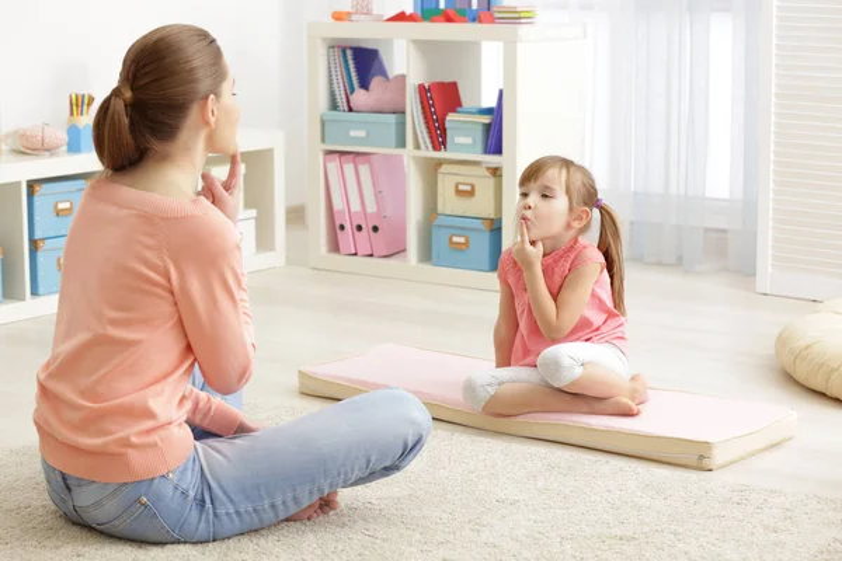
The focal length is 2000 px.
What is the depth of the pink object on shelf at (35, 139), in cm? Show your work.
Endpoints: (3, 141), (67, 137)
Actual size ≈ 17.6 cm
Size in pixels = √((67 - 3)² + (141 - 137)²) = 64 px
Distance from the camera = focal length × actual size / size in pixels = 2000 × 17.6 / 64 = 550.0 cm
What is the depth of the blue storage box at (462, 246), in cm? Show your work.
Endpoints: (430, 243), (501, 243)
Actual size ≈ 21.0 cm
Size in pixels = 501 - 430 = 71 px
Distance from the camera = focal length × actual size / size in pixels = 2000 × 21.0 / 71 = 591.5 cm
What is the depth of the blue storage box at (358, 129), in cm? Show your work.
Endpoints: (321, 128), (405, 131)
Actual size ≈ 25.9 cm
Size in pixels = √((405 - 321)² + (131 - 128)²) = 84 px
Distance from the camera = focal length × actual size / size in pixels = 2000 × 25.9 / 84 = 616.7 cm
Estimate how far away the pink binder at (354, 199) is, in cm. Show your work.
Endpoints: (346, 154), (365, 256)
Actual size ≈ 32.7 cm
Size in pixels = √((365 - 346)² + (256 - 154)²) = 104 px
Distance from the camera = focal length × actual size / size in pixels = 2000 × 32.7 / 104 = 628.8 cm
